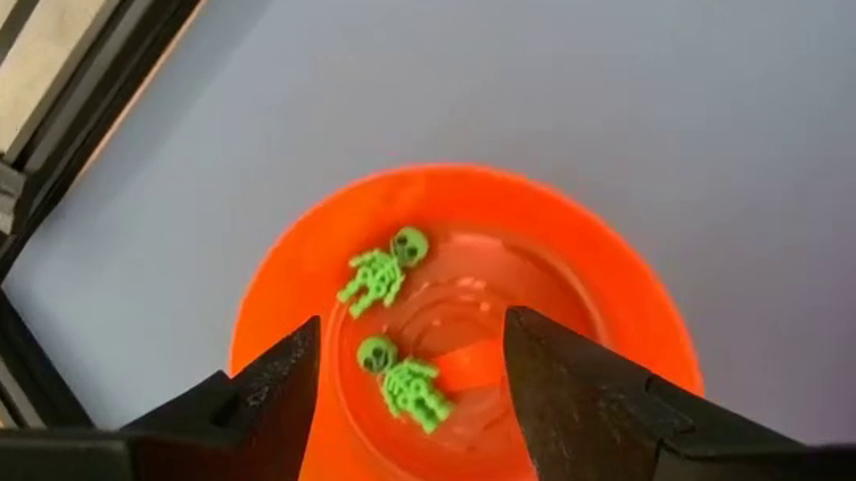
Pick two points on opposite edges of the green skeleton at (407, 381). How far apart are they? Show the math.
True size: about 3.4 cm
Edge pixels: (378, 337), (437, 426)
Apparent size = sqrt((437 - 378)^2 + (426 - 337)^2) = 107 px
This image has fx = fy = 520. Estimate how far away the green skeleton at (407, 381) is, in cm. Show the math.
Depth = focal length * true size / apparent size = 520 * 3.4 / 107 = 16.5 cm
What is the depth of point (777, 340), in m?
0.14
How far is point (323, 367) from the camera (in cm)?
17.9
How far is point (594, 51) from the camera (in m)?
0.16
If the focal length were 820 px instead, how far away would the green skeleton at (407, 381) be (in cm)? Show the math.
Depth = focal length * true size / apparent size = 820 * 3.4 / 107 = 26.1 cm
